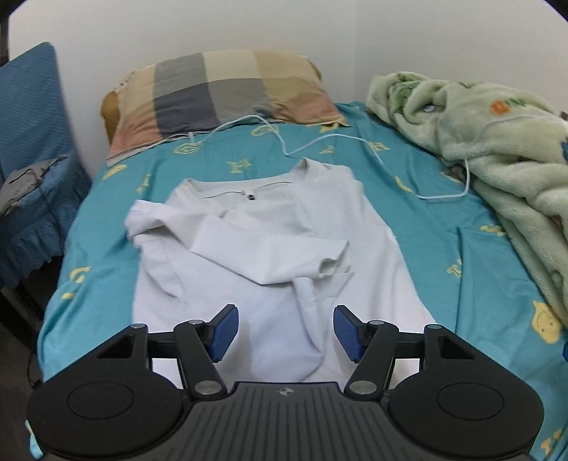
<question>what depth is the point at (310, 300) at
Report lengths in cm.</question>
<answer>about 21.1 cm</answer>
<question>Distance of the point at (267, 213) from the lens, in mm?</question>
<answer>about 329 mm</answer>
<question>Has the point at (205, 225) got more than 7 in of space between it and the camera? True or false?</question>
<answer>true</answer>
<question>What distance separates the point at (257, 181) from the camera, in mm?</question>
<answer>about 411 mm</answer>
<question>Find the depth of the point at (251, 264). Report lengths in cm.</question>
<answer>about 23.5 cm</answer>
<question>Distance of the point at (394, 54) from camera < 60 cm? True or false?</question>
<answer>false</answer>
